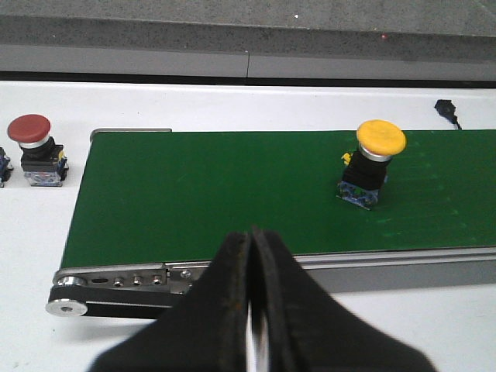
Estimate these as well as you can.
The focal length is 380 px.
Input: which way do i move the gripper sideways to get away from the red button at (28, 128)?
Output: right
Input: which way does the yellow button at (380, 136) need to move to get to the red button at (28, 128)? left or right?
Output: left
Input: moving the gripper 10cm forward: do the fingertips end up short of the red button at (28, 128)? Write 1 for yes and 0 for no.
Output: 1
